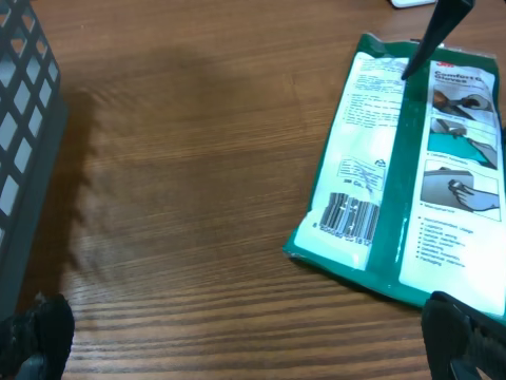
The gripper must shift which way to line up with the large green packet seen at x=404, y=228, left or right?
Right

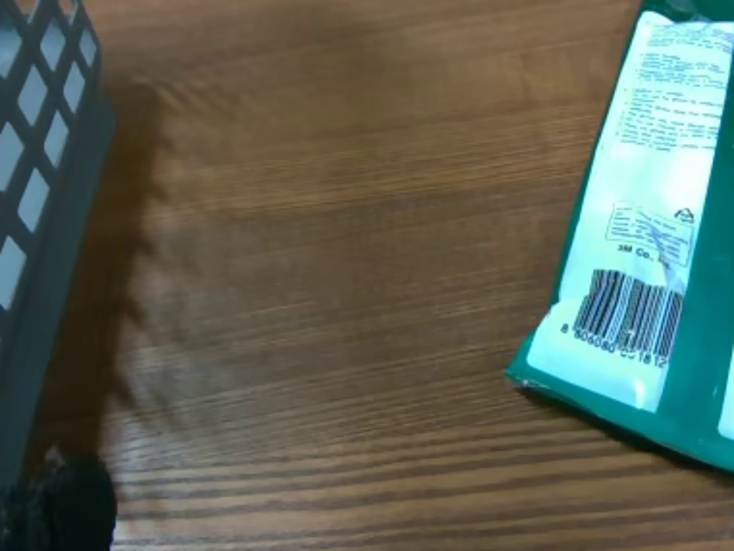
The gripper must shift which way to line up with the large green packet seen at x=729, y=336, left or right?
Right

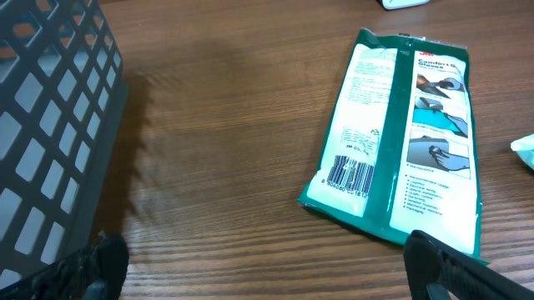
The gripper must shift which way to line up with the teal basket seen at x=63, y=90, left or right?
Left

